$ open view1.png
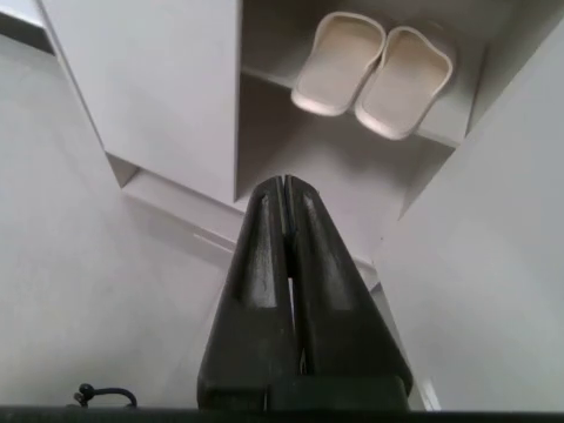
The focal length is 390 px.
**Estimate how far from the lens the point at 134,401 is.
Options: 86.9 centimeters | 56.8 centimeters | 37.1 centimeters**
56.8 centimeters

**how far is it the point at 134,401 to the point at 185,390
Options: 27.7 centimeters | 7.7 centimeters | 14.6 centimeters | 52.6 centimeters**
7.7 centimeters

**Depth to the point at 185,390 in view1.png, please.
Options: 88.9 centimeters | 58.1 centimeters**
58.1 centimeters

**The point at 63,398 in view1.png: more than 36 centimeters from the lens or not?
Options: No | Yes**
Yes

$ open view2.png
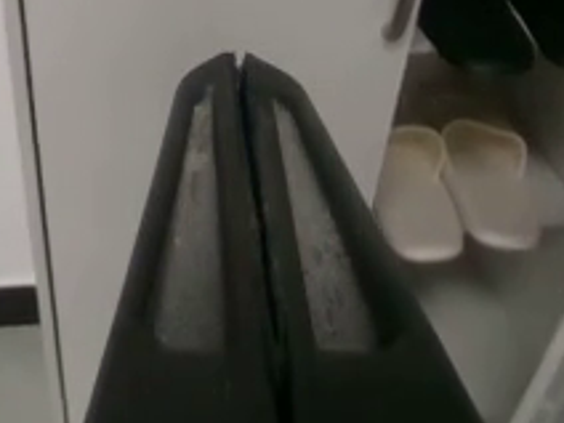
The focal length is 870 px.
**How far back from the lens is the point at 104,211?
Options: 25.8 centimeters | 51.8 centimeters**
51.8 centimeters

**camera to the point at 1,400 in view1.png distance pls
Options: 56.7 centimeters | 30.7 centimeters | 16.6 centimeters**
56.7 centimeters

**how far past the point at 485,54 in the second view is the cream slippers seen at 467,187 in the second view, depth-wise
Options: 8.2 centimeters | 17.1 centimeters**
17.1 centimeters

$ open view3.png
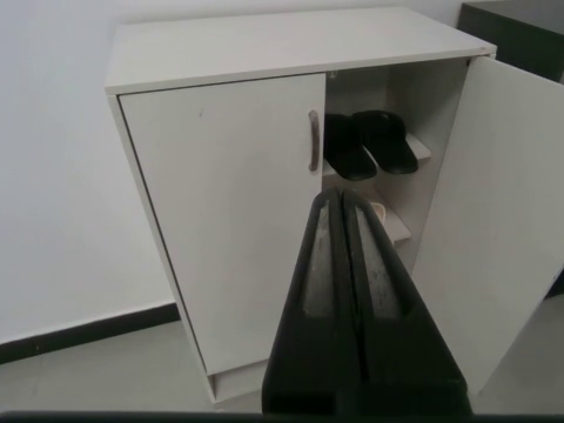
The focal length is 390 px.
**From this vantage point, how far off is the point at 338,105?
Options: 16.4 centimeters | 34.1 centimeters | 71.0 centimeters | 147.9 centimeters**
71.0 centimeters

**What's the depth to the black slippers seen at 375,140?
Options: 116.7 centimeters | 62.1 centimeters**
62.1 centimeters

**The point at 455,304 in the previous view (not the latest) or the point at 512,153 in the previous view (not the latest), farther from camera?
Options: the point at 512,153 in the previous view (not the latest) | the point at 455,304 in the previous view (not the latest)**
the point at 455,304 in the previous view (not the latest)

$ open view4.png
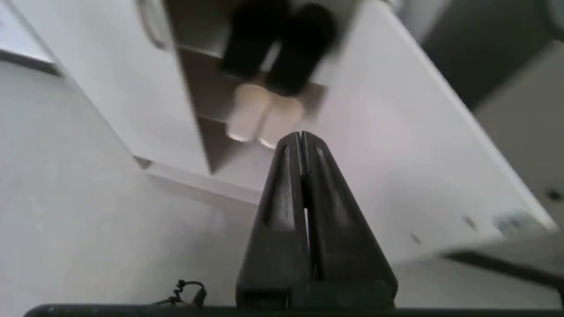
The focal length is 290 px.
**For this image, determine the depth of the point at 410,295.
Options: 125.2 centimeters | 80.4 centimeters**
80.4 centimeters

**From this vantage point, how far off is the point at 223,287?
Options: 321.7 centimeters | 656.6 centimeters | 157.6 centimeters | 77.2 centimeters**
77.2 centimeters

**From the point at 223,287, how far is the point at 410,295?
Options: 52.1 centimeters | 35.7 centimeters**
52.1 centimeters

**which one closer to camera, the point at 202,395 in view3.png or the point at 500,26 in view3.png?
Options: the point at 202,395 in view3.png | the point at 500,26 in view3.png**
the point at 500,26 in view3.png

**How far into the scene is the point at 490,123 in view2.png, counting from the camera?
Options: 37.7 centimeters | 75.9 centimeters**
75.9 centimeters

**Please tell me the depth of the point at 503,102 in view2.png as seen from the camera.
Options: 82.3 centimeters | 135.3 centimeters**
82.3 centimeters

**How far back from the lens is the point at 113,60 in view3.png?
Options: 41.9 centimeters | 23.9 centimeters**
41.9 centimeters

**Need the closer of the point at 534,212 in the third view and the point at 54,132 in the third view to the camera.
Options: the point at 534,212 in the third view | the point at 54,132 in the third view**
the point at 534,212 in the third view

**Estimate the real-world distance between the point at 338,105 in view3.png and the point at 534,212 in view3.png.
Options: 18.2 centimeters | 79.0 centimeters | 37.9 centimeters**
37.9 centimeters

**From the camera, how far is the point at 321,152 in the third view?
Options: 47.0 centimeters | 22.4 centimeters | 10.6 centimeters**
47.0 centimeters

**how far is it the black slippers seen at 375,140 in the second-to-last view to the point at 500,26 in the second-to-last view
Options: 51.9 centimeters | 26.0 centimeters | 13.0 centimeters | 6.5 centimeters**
26.0 centimeters

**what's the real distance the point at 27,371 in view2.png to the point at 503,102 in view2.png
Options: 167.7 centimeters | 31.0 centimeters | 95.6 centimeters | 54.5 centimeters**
54.5 centimeters

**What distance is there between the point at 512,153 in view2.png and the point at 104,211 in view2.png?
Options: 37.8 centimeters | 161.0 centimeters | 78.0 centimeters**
37.8 centimeters

